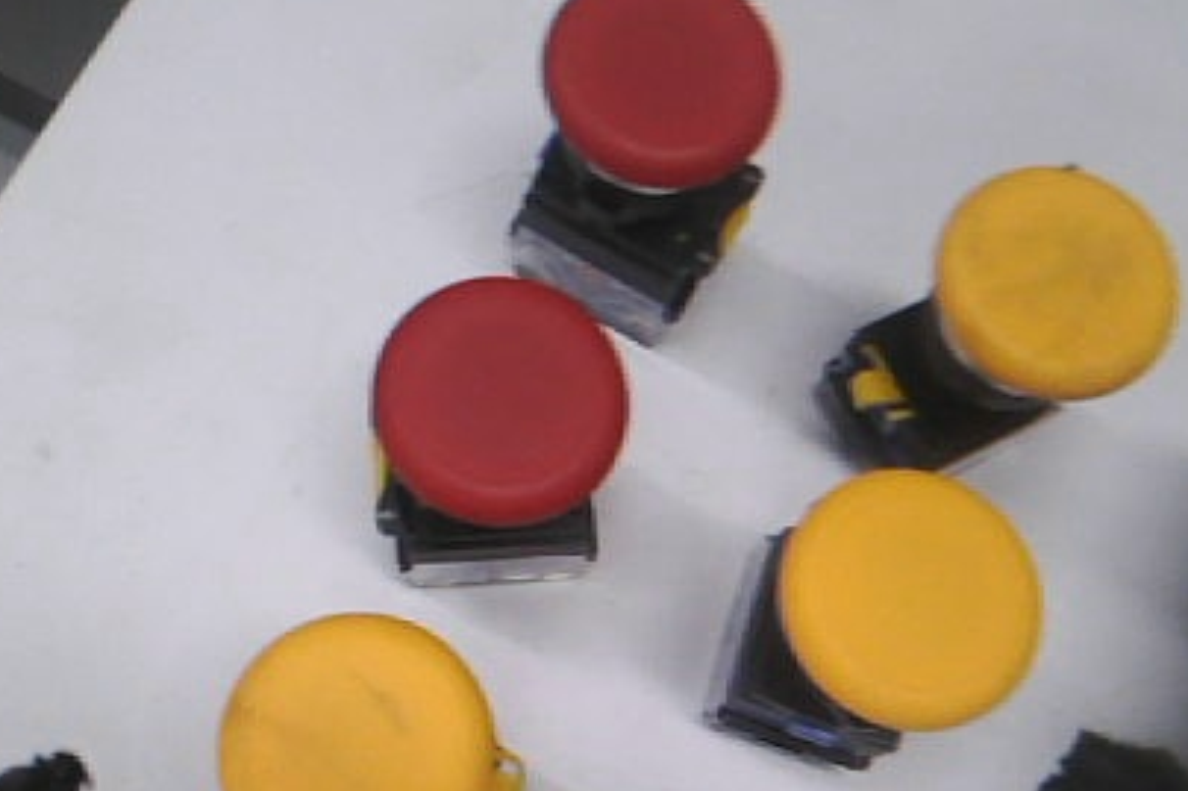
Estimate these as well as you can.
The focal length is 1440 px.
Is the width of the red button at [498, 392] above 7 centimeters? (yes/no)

No

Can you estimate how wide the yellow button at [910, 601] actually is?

3.7 centimeters

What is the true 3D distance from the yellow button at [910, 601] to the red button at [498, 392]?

6.7 centimeters

